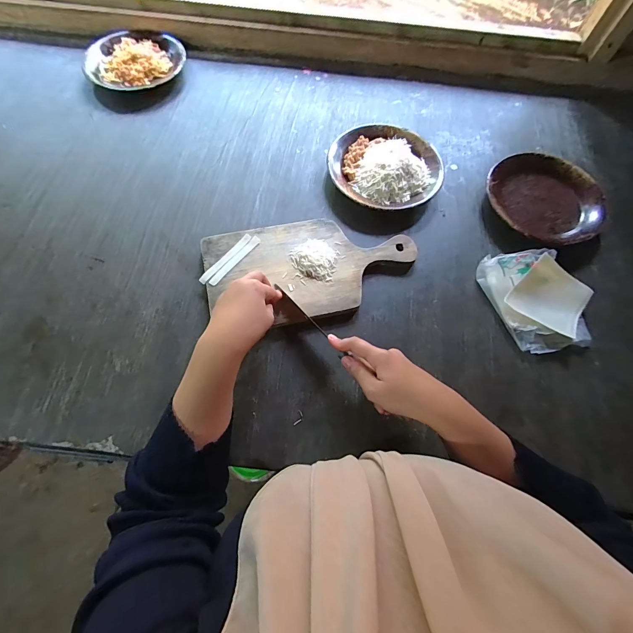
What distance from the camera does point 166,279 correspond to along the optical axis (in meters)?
0.48

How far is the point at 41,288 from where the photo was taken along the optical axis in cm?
46.6

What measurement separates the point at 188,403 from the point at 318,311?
0.21 metres

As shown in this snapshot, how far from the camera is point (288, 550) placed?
0.728 ft

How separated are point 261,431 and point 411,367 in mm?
195

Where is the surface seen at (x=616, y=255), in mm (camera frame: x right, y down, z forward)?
(478, -97, 569)

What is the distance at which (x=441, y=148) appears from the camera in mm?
639

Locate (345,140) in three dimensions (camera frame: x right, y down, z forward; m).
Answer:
(0.049, -0.305, 0.595)

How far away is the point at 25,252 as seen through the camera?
0.49 m

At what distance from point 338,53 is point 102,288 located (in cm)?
66.0

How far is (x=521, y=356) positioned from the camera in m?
0.48

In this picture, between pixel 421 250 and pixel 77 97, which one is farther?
pixel 77 97

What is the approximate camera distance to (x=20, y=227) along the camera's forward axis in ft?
1.64

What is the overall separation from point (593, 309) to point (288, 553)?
1.751 ft

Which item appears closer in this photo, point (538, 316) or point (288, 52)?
point (538, 316)

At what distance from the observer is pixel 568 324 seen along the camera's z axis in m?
0.49

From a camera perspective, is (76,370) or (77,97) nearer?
(76,370)

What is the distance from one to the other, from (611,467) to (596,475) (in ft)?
0.09

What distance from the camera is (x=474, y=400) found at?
459 mm

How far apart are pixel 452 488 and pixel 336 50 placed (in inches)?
32.11

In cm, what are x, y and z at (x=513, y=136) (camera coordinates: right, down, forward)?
(37.1, -34.1, 66.8)

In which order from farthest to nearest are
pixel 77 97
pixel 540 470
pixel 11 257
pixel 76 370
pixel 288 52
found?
pixel 288 52 → pixel 77 97 → pixel 11 257 → pixel 76 370 → pixel 540 470

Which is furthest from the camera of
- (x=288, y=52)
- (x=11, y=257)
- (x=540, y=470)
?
(x=288, y=52)
